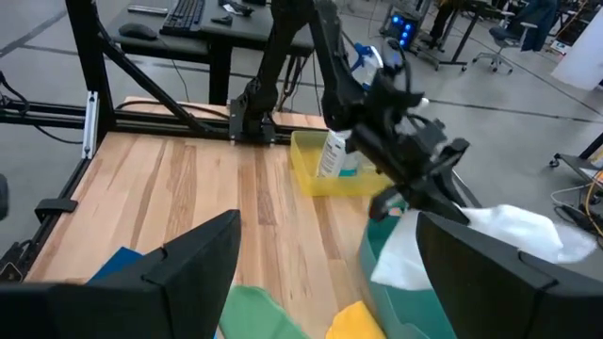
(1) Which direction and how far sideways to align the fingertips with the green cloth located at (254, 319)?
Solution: Roughly 8.7 centimeters to the left.
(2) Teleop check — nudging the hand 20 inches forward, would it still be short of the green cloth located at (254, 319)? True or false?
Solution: false
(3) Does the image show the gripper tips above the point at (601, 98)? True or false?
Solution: False.
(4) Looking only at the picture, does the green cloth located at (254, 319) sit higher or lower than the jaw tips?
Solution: In the picture, the green cloth located at (254, 319) appears lower than the jaw tips.
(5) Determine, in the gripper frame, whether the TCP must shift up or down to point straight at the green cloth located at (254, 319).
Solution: Move down.
